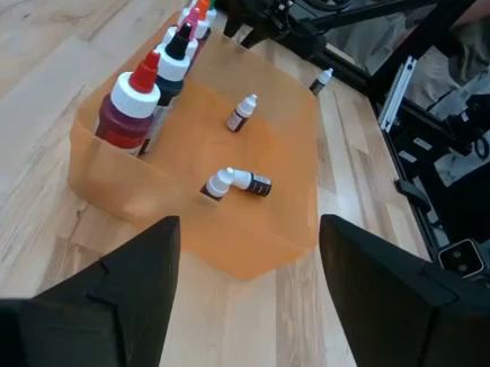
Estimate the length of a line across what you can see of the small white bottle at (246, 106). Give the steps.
Real span: about 4.9 cm
Edge pixels: (230, 129), (255, 95)
Span in the image = sqrt((255 - 230)^2 + (129 - 95)^2) = 42 px
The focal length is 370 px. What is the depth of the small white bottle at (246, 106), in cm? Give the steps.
Distance = focal length * real span / span in the image = 370 * 4.9 / 42 = 43.2 cm
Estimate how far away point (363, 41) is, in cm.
73.1
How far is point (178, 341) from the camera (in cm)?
23.3
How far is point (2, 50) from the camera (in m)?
0.325
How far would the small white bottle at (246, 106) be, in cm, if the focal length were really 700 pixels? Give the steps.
Distance = focal length * real span / span in the image = 700 * 4.9 / 42 = 81.7 cm
